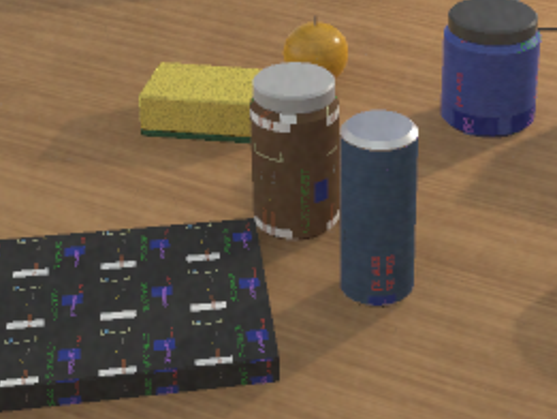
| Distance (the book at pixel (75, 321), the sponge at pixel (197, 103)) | 29.0 centimetres |
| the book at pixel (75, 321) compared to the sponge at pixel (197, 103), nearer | The book |
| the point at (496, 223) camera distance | 100.5 centimetres |
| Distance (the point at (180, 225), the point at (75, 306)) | 11.7 centimetres |
